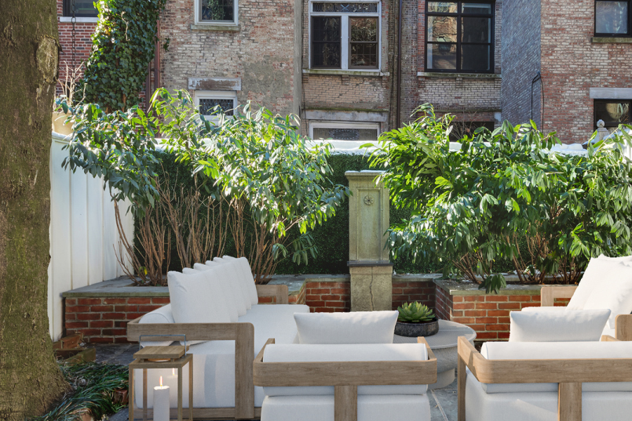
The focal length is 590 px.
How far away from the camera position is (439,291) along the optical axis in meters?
6.50

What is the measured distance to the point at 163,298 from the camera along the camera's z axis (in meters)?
6.17

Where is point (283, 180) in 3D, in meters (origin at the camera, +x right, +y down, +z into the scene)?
(-0.30, -0.30, 5.93)

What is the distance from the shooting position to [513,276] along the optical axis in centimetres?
643

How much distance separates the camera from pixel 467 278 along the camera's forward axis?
6.48m

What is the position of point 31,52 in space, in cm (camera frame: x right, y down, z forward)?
(-161, -91, 353)

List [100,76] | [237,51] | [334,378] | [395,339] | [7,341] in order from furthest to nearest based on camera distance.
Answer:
[237,51], [100,76], [395,339], [7,341], [334,378]

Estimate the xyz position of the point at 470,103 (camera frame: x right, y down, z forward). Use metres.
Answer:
(3.44, -2.38, 12.69)

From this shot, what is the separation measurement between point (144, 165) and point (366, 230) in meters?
2.62

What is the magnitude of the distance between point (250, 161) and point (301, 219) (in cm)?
79

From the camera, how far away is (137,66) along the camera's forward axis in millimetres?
9707

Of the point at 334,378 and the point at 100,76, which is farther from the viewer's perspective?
the point at 100,76

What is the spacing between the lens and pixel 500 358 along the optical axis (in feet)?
9.39

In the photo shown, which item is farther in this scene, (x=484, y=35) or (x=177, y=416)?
(x=484, y=35)

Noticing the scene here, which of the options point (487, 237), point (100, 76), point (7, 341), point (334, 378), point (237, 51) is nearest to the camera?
point (334, 378)

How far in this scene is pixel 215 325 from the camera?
12.7 feet

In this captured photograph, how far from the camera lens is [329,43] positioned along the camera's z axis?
1269 centimetres

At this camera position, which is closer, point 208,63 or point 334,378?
point 334,378

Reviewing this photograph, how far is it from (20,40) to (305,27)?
9.64m

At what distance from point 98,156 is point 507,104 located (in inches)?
362

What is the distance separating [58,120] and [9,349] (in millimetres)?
4041

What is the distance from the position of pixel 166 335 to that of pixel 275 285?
6.79ft

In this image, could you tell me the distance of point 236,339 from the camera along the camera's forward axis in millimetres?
3890
